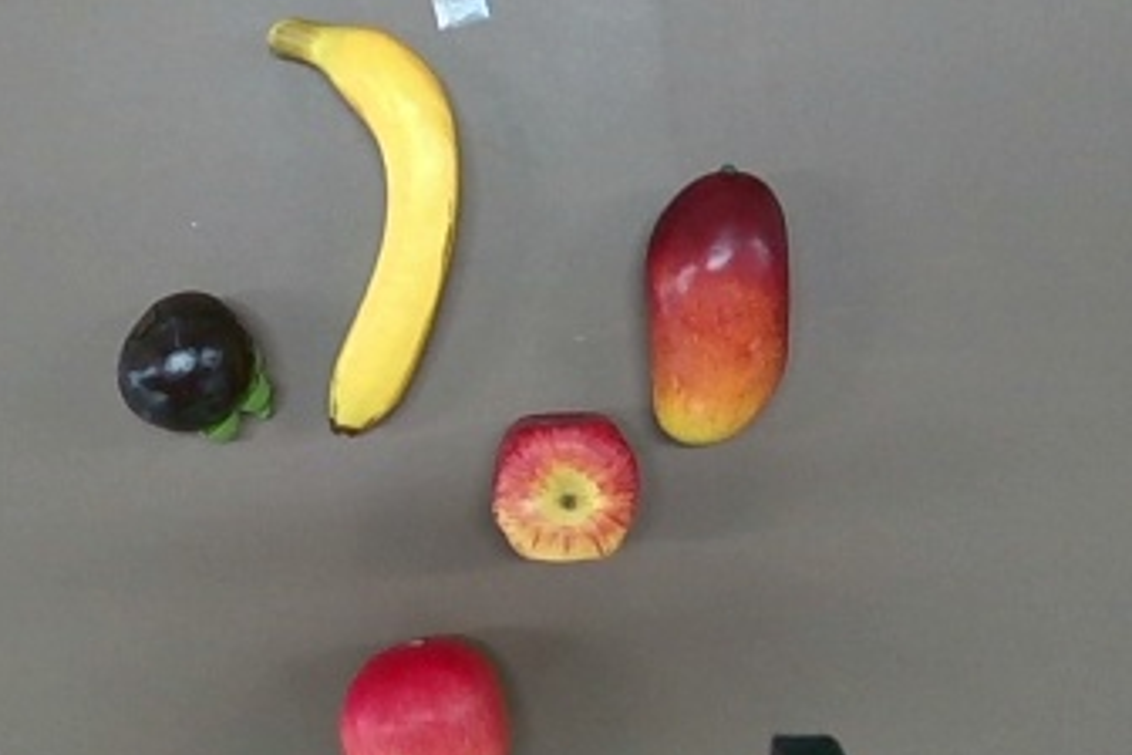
Teleop here, how wide is the apple near (567, 466) so I can set the jaws? Answer in centimetres. 6.2 centimetres
What's the z-distance of the apple near (567, 466) from the camera? Answer in centimetres. 56.0 centimetres
Quick one: depth of the banana near (372, 69)? Answer in centimetres. 58.2 centimetres
